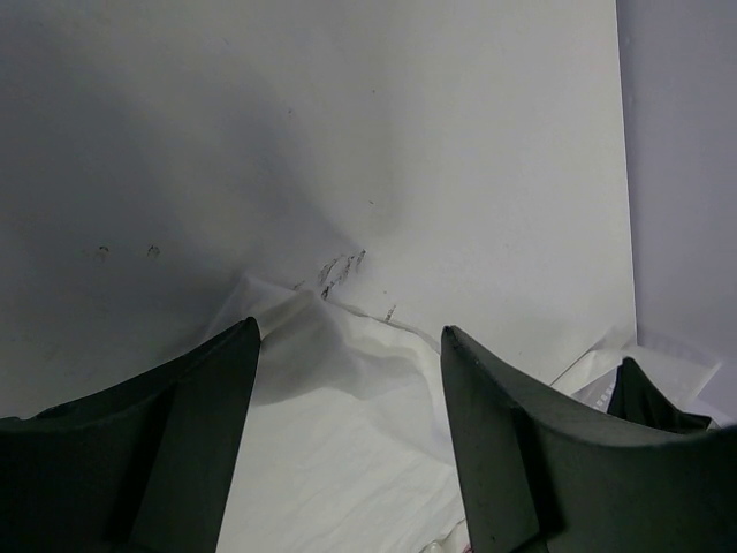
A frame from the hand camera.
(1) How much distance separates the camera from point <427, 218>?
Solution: 8 inches
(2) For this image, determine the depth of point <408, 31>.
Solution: 6 inches
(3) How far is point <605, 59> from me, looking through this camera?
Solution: 9 inches
